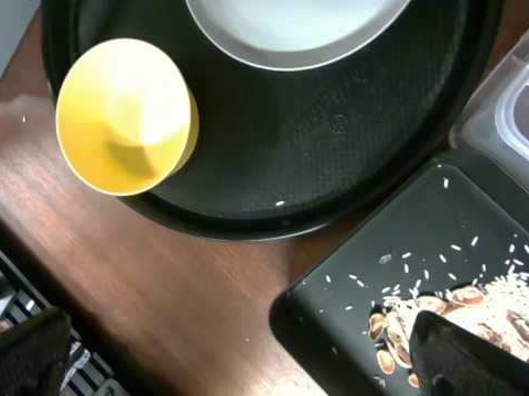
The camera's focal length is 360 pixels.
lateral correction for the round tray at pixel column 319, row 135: right
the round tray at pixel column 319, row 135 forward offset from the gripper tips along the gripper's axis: 0.205 metres
